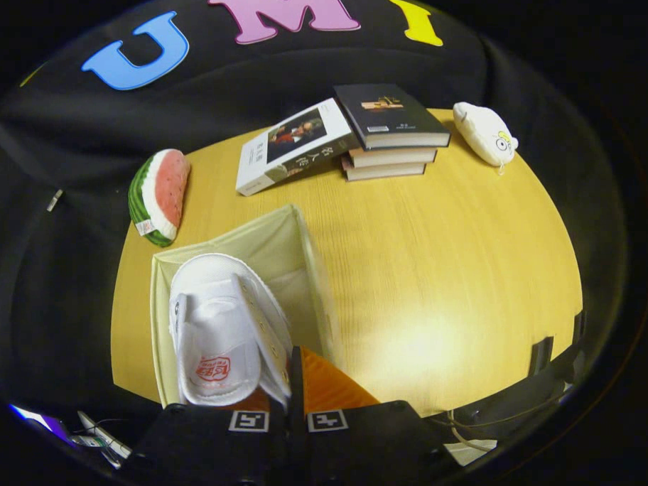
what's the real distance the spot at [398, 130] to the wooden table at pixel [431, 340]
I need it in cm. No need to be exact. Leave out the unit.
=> 39
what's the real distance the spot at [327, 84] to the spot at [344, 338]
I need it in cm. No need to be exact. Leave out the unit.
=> 73
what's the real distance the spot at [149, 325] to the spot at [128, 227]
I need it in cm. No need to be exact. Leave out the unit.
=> 46
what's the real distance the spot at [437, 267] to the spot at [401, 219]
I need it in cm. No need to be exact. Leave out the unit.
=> 12
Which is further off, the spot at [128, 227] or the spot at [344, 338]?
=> spot at [128, 227]
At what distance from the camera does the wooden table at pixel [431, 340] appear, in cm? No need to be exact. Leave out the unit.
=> 30
